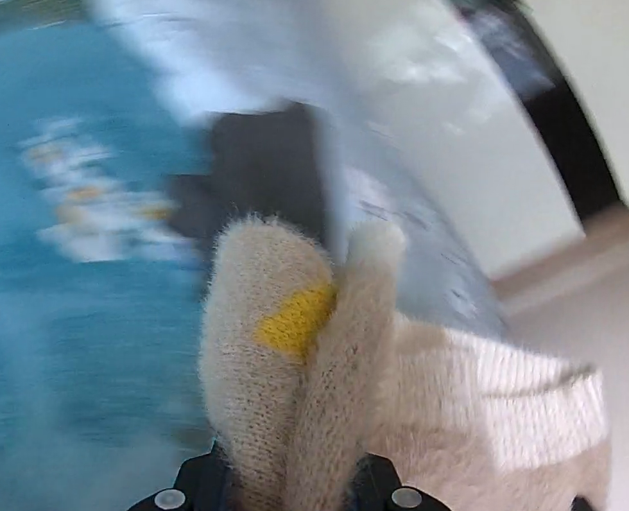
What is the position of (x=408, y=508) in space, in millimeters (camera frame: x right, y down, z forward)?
(21, 51, 68)

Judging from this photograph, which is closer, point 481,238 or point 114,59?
point 114,59

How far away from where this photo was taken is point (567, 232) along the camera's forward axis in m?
1.62

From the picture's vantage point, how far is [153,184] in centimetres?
42.5

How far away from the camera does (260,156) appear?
0.42m

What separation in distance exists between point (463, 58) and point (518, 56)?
242 millimetres

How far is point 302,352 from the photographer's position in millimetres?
105

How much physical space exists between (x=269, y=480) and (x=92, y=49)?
606 mm

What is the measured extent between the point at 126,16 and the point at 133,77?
129 millimetres

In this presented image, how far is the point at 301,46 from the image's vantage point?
908 millimetres

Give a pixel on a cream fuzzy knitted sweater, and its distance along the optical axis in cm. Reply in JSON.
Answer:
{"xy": [284, 370], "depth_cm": 10.1}

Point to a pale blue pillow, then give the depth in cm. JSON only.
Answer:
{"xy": [207, 11], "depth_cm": 57.5}

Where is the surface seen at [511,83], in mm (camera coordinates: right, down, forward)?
(830, -755, 1412)

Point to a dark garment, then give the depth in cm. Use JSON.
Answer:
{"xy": [265, 165], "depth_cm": 42.3}

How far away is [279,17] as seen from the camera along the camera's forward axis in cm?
81.0

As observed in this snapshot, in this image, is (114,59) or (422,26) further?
(422,26)

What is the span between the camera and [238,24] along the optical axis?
2.121 feet

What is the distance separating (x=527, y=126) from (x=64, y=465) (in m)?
1.83

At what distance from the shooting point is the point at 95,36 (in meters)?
0.47

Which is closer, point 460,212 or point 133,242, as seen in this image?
point 133,242
